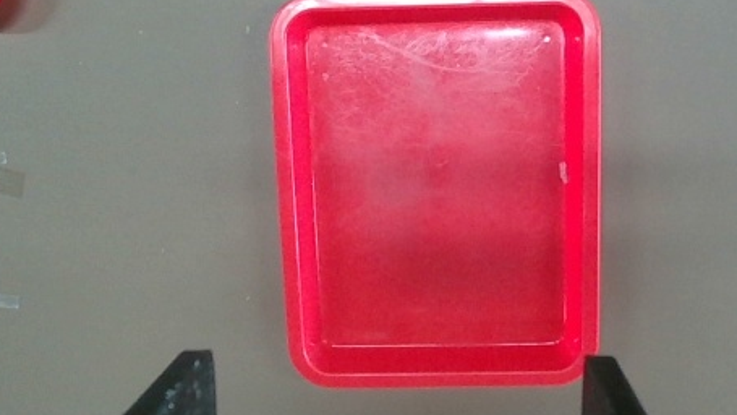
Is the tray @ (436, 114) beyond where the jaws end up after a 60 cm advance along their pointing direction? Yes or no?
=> No
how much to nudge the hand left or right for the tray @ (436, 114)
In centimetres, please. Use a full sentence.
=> Taken left-right from the claw, the tray @ (436, 114) is located 0.6 cm to the right.
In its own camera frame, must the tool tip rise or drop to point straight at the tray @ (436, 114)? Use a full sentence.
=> To point straight at the tray @ (436, 114), the robot's hand shifts in its camera picture up.
